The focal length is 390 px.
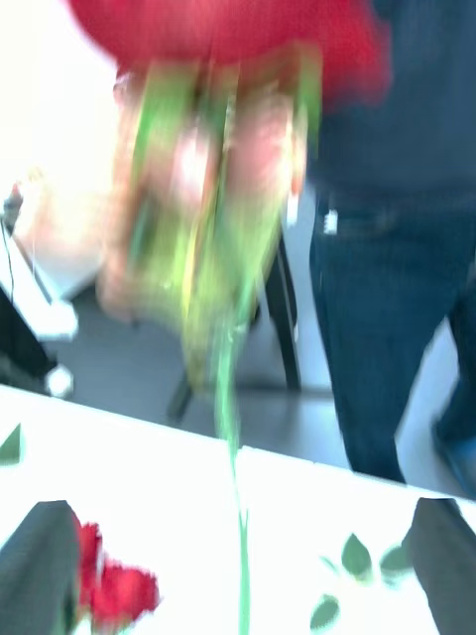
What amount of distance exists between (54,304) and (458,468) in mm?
2366

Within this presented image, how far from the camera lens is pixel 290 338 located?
4.717 ft

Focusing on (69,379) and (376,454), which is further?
(69,379)

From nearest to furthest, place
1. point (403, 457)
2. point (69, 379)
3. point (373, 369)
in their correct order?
point (373, 369)
point (403, 457)
point (69, 379)

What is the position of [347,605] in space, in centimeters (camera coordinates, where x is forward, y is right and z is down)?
(38.2, 11.3, 28.4)

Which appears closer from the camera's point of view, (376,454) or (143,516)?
(143,516)

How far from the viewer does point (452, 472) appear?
1.13m

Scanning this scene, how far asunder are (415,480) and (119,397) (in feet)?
4.05

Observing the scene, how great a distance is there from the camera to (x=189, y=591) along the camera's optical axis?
42.3 centimetres

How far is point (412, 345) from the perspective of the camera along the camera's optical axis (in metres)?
0.65

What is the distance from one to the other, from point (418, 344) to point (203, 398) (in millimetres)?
1140

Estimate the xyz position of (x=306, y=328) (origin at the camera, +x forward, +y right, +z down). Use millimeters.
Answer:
(1850, 350, 47)

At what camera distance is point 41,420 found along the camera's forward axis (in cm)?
69.9

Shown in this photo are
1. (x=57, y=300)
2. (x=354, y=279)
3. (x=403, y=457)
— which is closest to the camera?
(x=354, y=279)

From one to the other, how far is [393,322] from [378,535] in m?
0.31

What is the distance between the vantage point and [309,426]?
1401 millimetres

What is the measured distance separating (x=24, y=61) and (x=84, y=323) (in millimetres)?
1503

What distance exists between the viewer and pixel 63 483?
22.66 inches

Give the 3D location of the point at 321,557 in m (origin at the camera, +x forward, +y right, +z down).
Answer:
(0.421, 0.097, 0.260)

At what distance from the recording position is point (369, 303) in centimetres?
58.9

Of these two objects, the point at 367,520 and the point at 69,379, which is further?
the point at 69,379

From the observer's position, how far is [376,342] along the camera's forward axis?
2.103 ft

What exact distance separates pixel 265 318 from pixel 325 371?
48.9 cm
